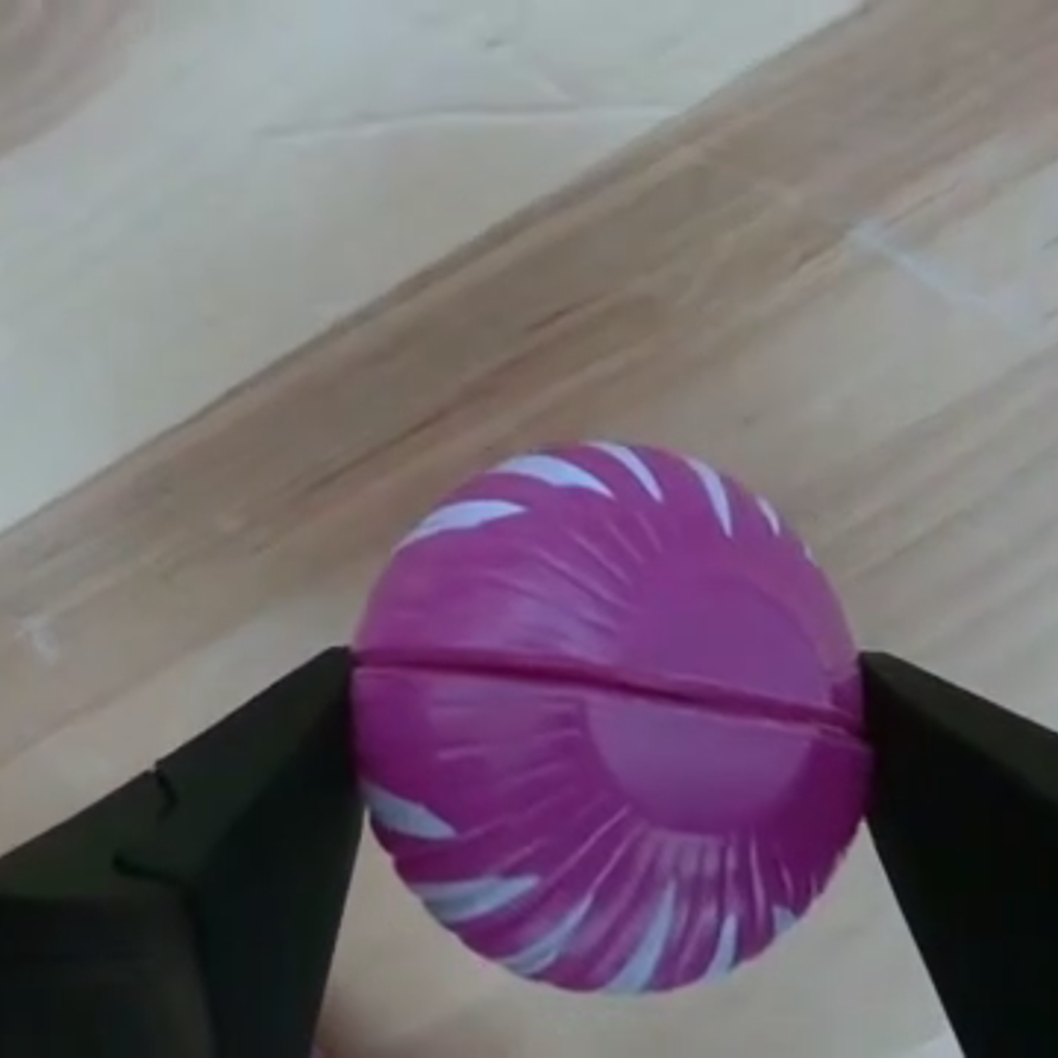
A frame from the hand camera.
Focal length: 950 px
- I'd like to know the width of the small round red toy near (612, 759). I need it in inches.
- 1.9 in
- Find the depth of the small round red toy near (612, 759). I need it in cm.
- 8.4 cm
